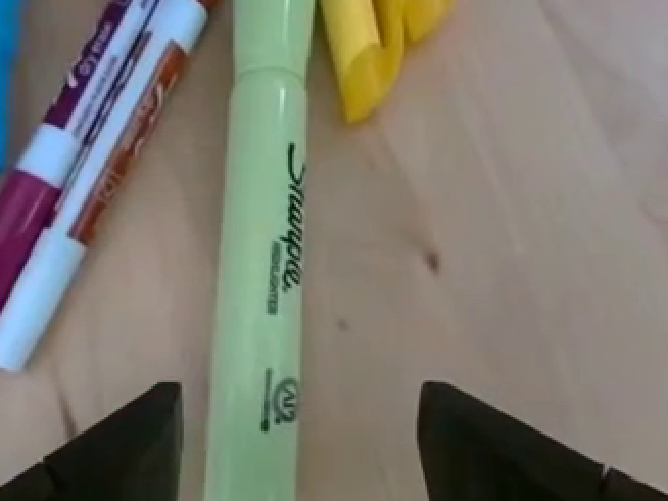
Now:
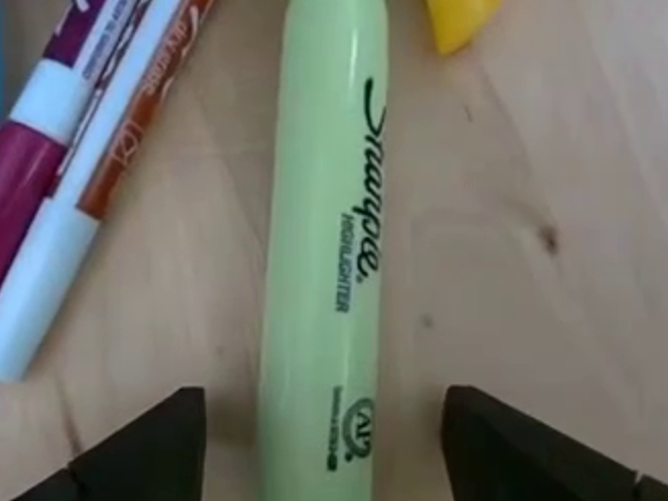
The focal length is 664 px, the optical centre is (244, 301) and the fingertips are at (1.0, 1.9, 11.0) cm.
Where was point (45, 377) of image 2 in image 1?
[44, 366]
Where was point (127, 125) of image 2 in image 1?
[108, 174]
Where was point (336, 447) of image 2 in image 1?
[268, 414]
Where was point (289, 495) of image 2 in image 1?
[232, 450]
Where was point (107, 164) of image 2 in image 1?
[92, 203]
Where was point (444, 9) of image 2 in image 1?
[350, 90]
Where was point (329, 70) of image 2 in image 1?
[262, 136]
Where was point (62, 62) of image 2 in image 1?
[56, 125]
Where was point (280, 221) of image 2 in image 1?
[226, 248]
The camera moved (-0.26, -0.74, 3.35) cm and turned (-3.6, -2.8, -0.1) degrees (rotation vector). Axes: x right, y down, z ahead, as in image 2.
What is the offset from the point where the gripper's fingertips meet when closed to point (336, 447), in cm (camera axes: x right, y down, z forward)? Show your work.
Same point in image 1: (268, 414)
Lens distortion: small
Corrected for the turn = (268, 414) rotated by (3.6, 2.8, 0.1) degrees = (300, 372)
Disparity in y = 372 - 447 = -75 px
Pixels from centre = 372 - 301 = 71 px
Depth = (focal length * move down - pixels from centre * move ahead) / disparity = (664 * (-0.74) - 71 * 3.35) / (-75) = (-491.36 - 237.85) / (-75) = -729.21 / (-75) = 9.7 cm
Right of the camera = (x - centre x) * depth / focal length = (336 - 244) * 9.7 / 664 = 1.3 cm
Down from the camera = (y - centre y) * depth / focal length = (447 - 301) * 9.7 / 664 = 2.1 cm
Offset = (right, down, depth) - fingertips = (1.3, 2.1, 9.7) - (1.0, 1.9, 11.0) = (0.3, 0.2, -1.3) cm
Is that point where the fingertips would close? yes
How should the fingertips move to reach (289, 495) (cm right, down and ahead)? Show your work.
Same point in image 1: (232, 450)
Lens distortion: small
Corrected for the turn = (232, 450) rotated by (3.6, 2.8, 0.1) degrees = (264, 407)
Disparity in y = 407 - 495 = -88 px
Pixels from centre = 407 - 301 = 106 px
Depth = (focal length * move down - pixels from centre * move ahead) / disparity = (664 * (-0.74) - 106 * 3.35) / (-88) = (-491.36 - 355.1) / (-88) = -846.46 / (-88) = 9.6 cm
Right of the camera = (x - centre x) * depth / focal length = (289 - 244) * 9.6 / 664 = 0.7 cm
Down from the camera = (y - centre y) * depth / focal length = (495 - 301) * 9.6 / 664 = 2.8 cm
Offset = (right, down, depth) - fingertips = (0.7, 2.8, 9.6) - (1.0, 1.9, 11.0) = (-0.3, 0.9, -1.4) cm
Is that point where the fingertips would close? yes
